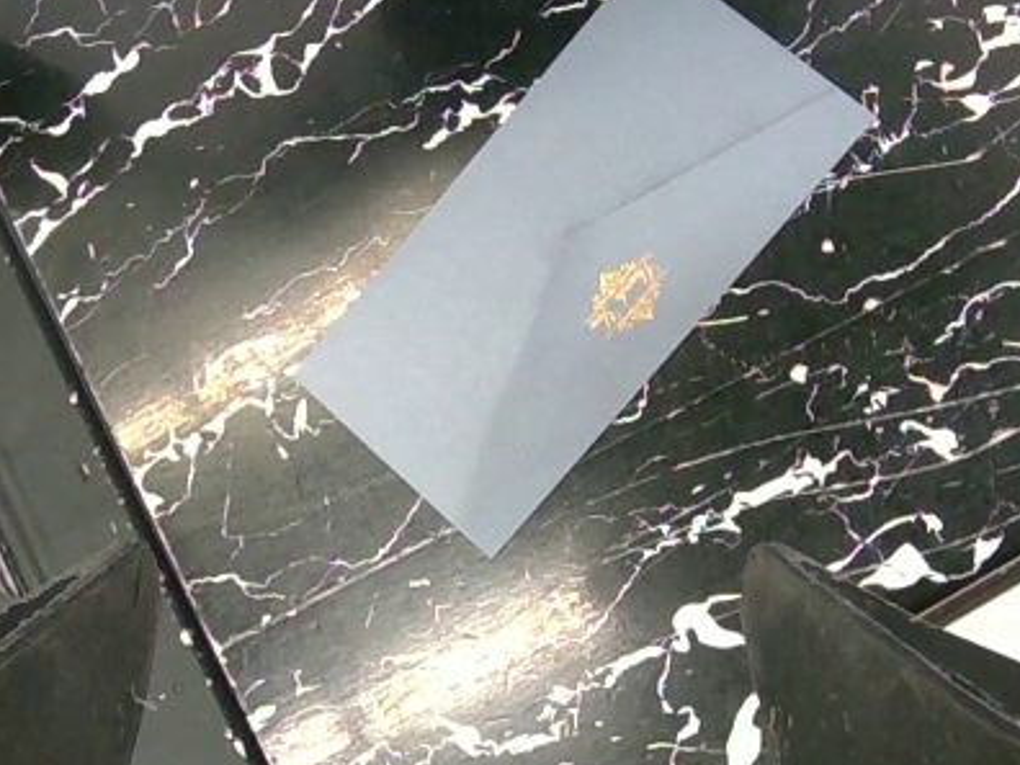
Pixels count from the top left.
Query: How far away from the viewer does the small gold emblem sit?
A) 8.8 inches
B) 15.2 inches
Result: B)
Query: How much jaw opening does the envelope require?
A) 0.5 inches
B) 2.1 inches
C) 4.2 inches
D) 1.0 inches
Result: C)
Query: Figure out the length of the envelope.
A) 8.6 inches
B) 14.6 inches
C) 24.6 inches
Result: A)
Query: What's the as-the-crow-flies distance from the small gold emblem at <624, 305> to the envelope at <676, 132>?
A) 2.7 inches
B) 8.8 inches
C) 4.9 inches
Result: A)
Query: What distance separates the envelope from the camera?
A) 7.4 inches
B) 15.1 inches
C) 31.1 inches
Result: B)
